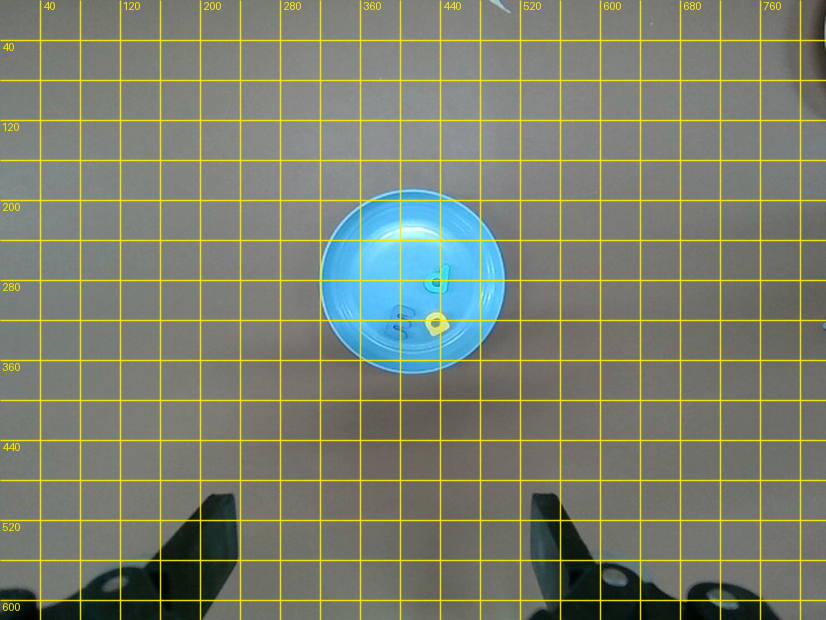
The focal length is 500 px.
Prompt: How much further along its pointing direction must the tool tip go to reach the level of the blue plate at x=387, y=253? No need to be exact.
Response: Approx. 0.39 metres

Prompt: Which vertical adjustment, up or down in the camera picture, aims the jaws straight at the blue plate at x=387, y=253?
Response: Up

